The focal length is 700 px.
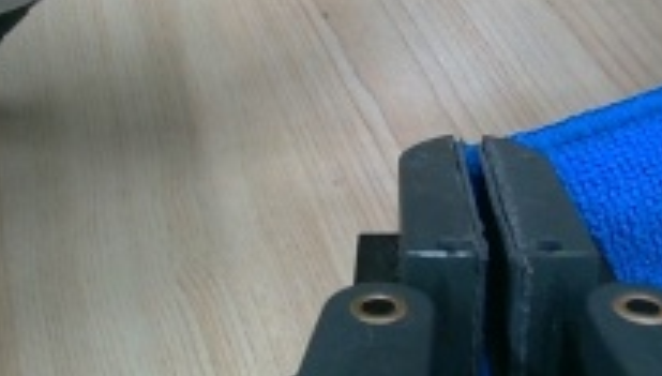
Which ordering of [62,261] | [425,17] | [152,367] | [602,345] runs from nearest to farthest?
[602,345] → [152,367] → [62,261] → [425,17]

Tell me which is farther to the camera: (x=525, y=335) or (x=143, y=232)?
(x=143, y=232)

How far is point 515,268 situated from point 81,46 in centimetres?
20.0

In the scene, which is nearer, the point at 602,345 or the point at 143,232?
the point at 602,345

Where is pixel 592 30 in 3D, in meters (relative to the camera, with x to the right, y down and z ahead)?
(0.082, -0.049, 0.209)

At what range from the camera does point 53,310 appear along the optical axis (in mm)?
188

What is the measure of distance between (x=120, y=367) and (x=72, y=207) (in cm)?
5.2

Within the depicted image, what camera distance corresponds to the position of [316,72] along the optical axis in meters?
0.217

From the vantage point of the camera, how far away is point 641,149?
145 millimetres

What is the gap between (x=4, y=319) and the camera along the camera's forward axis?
189mm

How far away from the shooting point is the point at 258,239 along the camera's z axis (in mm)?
189

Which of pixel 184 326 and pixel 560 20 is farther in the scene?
pixel 560 20

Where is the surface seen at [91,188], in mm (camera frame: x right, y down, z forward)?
(-67, 0, 207)

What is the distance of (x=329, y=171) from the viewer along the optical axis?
0.197 m

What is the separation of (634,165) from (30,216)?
16.0 centimetres

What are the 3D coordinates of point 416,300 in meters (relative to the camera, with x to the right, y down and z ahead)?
(0.009, 0.011, 0.071)

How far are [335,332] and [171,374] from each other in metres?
0.117

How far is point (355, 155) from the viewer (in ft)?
0.651

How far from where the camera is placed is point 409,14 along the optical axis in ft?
0.736

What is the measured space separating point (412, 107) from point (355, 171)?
2.7cm

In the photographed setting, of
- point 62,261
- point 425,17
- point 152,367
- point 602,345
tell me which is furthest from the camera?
point 425,17

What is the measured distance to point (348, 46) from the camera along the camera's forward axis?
0.221m

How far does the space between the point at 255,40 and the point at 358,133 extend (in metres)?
0.052
